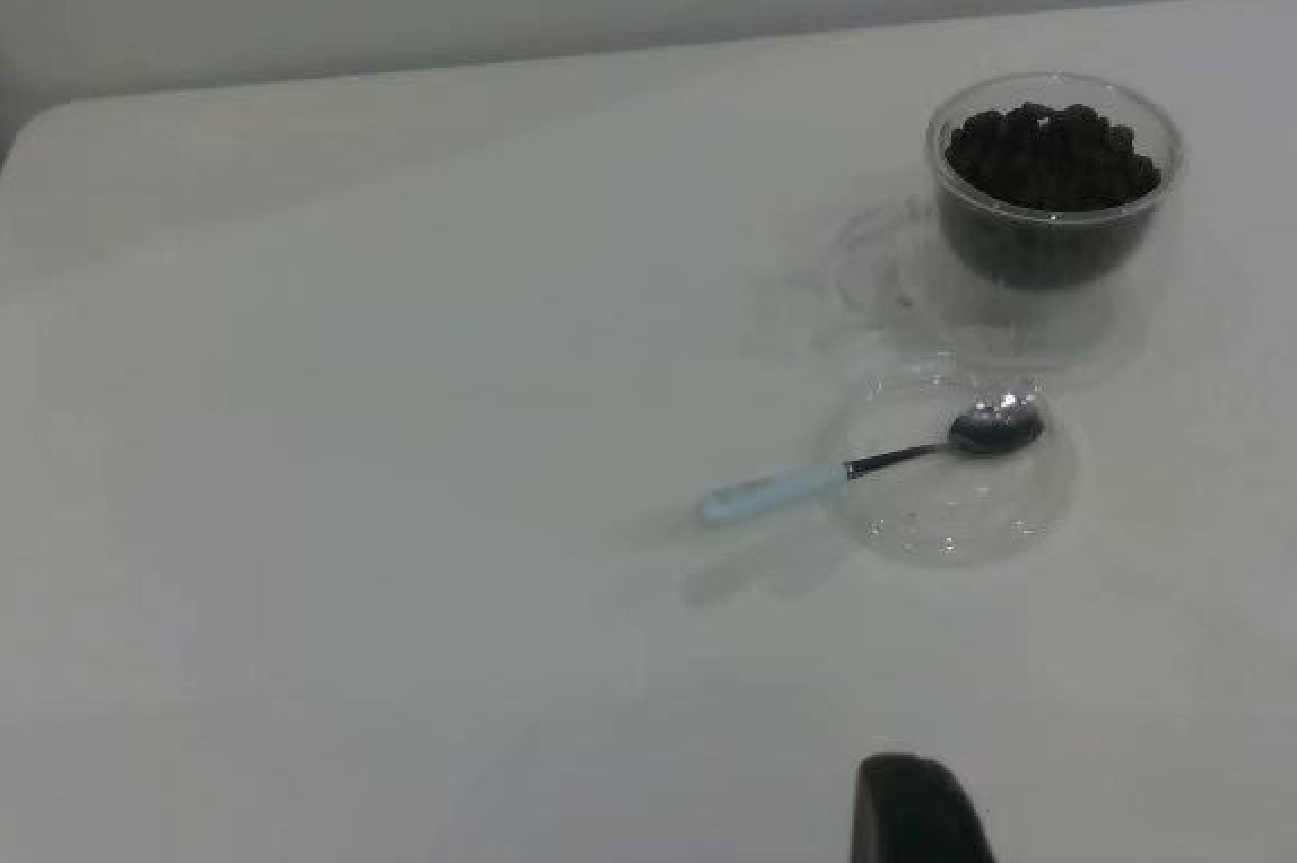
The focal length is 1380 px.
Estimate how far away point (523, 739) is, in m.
0.437
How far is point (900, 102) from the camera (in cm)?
63.2
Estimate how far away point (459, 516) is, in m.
0.498
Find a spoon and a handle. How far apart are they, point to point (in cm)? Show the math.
Spoon: pixel (997, 428), depth ≈ 49.8 cm
Handle: pixel (742, 502), depth ≈ 47.9 cm
Difference across the image ≈ 9.7 cm
Depth difference = 49.8 - 47.9 = 1.9 cm
Straight-line distance = sqrt(difference across the image^2 + depth difference^2) = sqrt(9.7^2 + 1.9^2) = 9.9 cm
